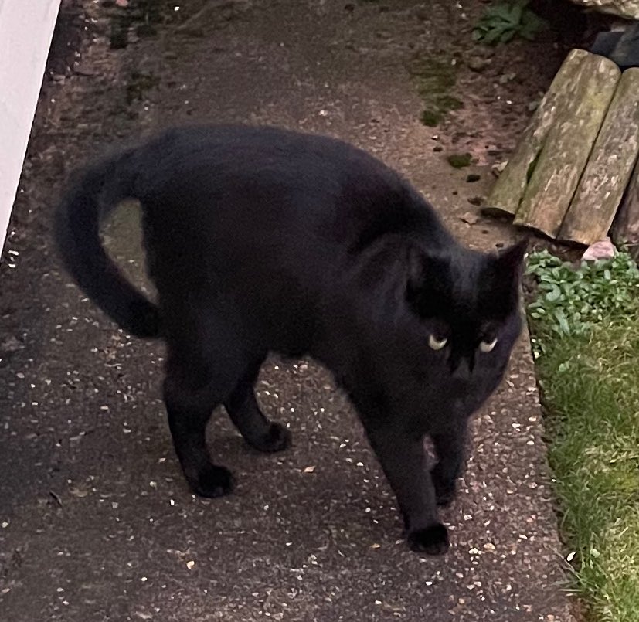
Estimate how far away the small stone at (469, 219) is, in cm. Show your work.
Edge pixels: (461, 215), (477, 222)
True size ≈ 4.7 cm
Apparent size = √((477 - 461)² + (222 - 215)²) = 17 px
Focal length ≈ 1100 px
Distance = focal length · true size / apparent size = 1100 · 4.7 / 17 = 304.1 cm
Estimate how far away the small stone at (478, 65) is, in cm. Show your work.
Edge pixels: (467, 63), (491, 63)
True size ≈ 7.7 cm
Apparent size = 491 - 467 = 24 px
Distance = focal length · true size / apparent size = 1100 · 7.7 / 24 = 352.9 cm
